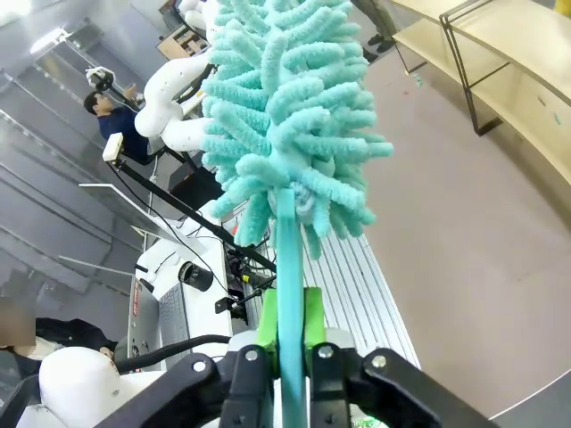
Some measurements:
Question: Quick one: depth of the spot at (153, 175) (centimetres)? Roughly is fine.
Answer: 416 cm.

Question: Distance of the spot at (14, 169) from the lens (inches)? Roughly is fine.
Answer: 107 in.

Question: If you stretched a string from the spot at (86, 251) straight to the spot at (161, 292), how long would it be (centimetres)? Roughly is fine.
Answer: 271 cm.

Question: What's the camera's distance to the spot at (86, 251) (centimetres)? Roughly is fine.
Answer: 328 cm.

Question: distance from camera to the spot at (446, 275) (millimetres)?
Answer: 628 mm.

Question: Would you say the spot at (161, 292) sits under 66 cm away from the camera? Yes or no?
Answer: No.

